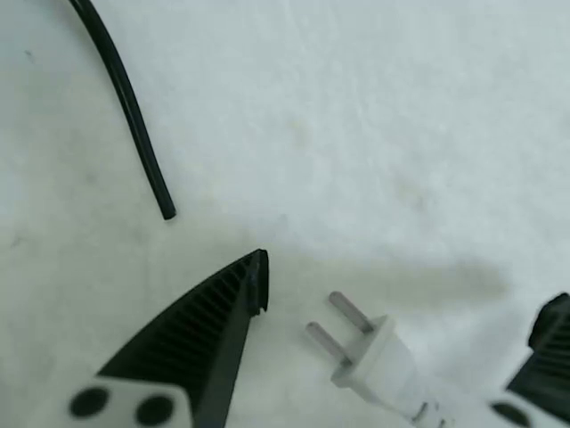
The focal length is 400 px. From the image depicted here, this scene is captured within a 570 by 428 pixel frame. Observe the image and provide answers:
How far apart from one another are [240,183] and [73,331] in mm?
81

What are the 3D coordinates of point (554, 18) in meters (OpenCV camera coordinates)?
(0.073, -0.051, 0.107)

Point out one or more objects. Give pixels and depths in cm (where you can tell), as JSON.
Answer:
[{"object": "loose plug", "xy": [378, 361], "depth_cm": 11.0}, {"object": "white table", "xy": [401, 107], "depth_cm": 11.6}, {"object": "black cable", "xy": [125, 107]}]

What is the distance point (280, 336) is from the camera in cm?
13.3

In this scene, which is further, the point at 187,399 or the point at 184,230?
the point at 184,230

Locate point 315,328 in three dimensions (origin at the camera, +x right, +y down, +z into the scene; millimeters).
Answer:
(11, 39, 130)

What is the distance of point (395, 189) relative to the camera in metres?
0.120

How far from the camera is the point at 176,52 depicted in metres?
0.121

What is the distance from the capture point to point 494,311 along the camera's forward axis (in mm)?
123

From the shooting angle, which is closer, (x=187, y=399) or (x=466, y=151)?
(x=187, y=399)

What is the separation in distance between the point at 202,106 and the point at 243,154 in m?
0.019

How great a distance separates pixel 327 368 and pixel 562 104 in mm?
104

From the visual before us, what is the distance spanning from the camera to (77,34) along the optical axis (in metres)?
0.124

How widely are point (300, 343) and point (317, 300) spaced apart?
1.6cm

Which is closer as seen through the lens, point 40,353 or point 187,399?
point 187,399

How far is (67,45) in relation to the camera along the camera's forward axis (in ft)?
0.409

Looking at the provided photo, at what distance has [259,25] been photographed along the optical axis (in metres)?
0.117

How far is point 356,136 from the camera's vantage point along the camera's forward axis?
4.69 inches
